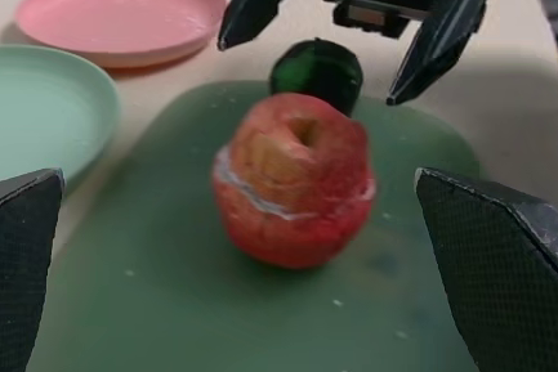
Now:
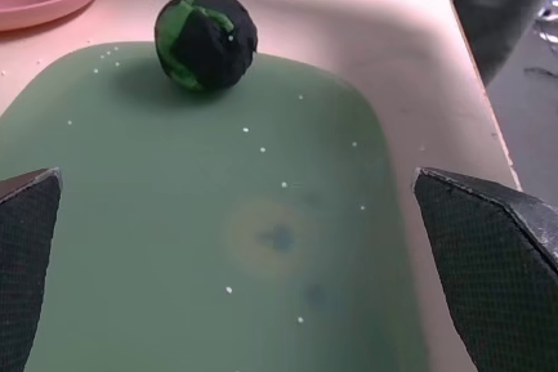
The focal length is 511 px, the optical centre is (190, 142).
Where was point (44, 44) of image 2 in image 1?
[169, 80]
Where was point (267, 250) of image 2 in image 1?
[371, 273]
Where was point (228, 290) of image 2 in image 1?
[336, 305]
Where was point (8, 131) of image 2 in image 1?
[142, 155]
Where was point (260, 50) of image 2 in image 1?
[366, 94]
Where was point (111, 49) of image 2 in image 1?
[226, 87]
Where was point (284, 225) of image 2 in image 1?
[387, 253]
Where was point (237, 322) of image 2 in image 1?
[344, 333]
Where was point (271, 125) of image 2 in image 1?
[375, 162]
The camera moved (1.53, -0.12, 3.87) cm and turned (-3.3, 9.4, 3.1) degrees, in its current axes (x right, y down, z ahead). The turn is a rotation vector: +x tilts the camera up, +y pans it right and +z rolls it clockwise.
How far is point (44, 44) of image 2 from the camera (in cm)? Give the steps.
Same point in image 1: (169, 80)
Lens distortion: small
Corrected for the turn = (169, 80) rotated by (3.3, -9.4, -3.1) degrees = (79, 52)
Shift in x = 79 − 44 = 35 px
Pixels from centre = 79 − 190 = -111 px
Depth = (focal length × move right − pixels from centre × move ahead) / shift = (511 × 1.53 − (-111) × 3.87) / 35 = (781.83 − (-429.57)) / 35 = 1211.4 / 35 = 34.6 cm
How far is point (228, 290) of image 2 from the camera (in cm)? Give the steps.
Same point in image 1: (336, 305)
Lens distortion: small
Corrected for the turn = (336, 305) rotated by (3.3, -9.4, -3.1) degrees = (254, 263)
Shift in y = 263 − 290 = -27 px
Pixels from centre = 263 − 142 = 121 px
Depth = (focal length × move down − pixels from centre × move ahead) / shift = (511 × (-0.12) − 121 × 3.87) / (-27) = (-61.32 − 468.27) / (-27) = -529.59 / (-27) = 19.6 cm
